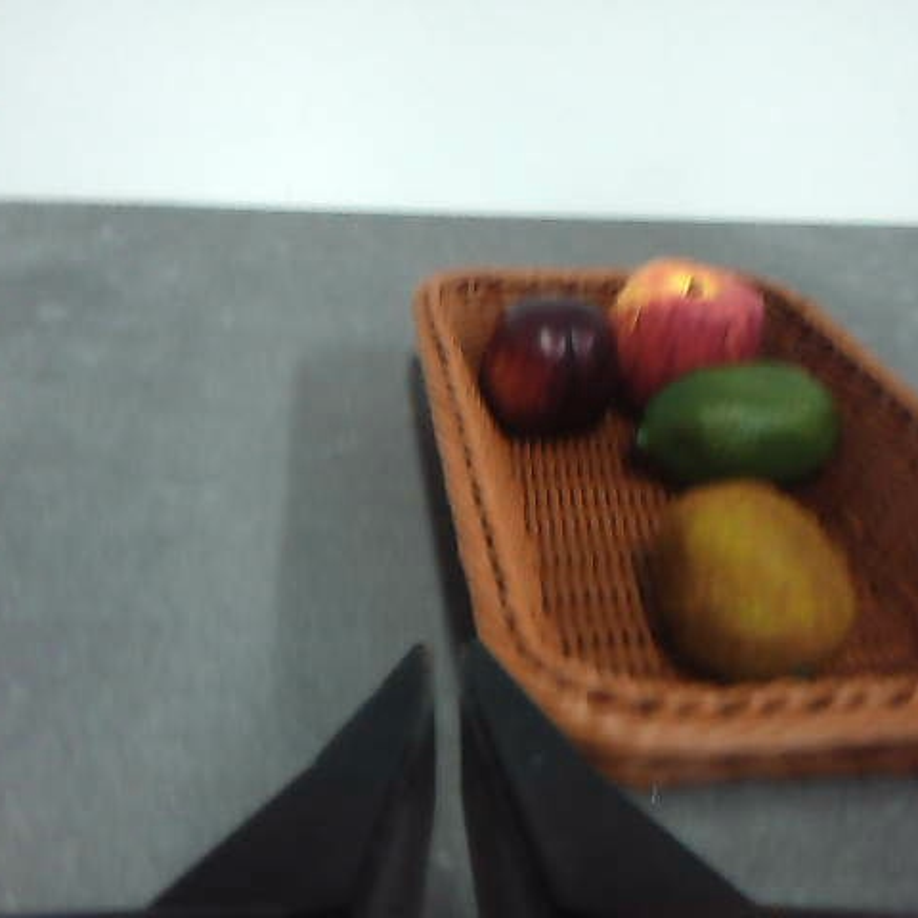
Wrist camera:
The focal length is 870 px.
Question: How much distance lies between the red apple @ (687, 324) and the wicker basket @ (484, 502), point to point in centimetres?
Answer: 16.0 centimeters.

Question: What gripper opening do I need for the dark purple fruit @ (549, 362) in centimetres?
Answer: 6.2 centimeters.

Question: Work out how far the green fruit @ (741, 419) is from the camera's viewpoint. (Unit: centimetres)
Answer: 34.2 centimeters.

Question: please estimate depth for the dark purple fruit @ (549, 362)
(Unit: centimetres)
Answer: 37.3 centimeters.

